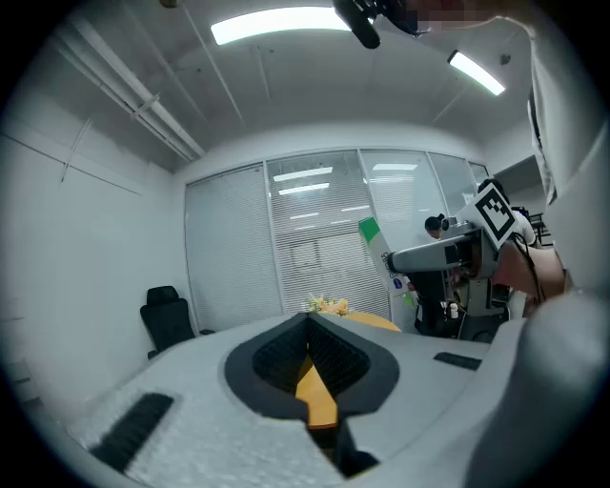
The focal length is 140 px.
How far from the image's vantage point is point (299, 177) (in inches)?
54.94

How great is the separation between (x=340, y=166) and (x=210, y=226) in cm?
154.2

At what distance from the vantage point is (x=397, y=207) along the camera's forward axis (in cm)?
135.4

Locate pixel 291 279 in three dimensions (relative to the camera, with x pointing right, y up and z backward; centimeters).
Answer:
(-13.4, -34.9, -131.7)

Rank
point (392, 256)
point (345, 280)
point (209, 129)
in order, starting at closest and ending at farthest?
point (392, 256) < point (345, 280) < point (209, 129)

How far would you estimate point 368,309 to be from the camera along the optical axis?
127.7 cm

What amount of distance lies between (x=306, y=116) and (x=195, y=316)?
9.031 feet

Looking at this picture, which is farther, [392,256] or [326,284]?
[326,284]

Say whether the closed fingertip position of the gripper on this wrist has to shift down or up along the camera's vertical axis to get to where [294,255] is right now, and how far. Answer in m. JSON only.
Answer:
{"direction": "down", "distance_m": 0.071}

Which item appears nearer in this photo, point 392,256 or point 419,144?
point 392,256

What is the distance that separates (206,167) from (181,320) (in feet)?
5.812

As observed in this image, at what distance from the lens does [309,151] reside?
1.389 meters

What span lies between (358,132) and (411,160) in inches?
29.06

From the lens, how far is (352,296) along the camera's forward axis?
129.1cm

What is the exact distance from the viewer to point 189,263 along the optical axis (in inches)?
53.67

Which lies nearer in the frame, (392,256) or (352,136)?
(392,256)

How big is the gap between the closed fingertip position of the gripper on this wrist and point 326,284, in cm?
125.8

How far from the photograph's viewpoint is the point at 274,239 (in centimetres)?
134.9

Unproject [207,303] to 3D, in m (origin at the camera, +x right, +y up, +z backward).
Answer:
(-1.079, -0.672, -1.332)

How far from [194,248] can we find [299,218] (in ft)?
3.983

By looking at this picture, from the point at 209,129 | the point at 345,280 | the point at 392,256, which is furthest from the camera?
the point at 209,129

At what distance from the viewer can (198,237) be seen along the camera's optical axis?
1.380 metres

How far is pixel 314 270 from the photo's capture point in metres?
1.320

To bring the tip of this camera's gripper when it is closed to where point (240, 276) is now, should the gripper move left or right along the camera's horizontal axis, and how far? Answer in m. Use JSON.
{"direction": "left", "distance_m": 0.655}

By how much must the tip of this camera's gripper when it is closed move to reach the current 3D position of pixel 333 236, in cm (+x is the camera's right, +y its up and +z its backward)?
(25.3, 10.8, -123.1)

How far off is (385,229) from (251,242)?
134.9cm

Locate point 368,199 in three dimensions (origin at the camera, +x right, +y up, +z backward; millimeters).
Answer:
(640, 439, -1364)
